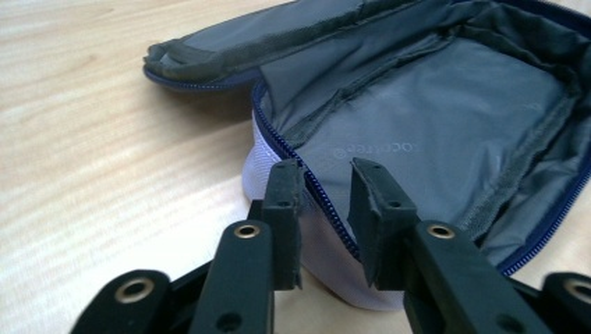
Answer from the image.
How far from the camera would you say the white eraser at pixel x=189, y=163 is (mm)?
Not in view

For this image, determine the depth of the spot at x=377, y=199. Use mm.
76 mm

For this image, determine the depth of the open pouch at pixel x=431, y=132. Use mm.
166 mm

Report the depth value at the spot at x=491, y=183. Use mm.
140 mm

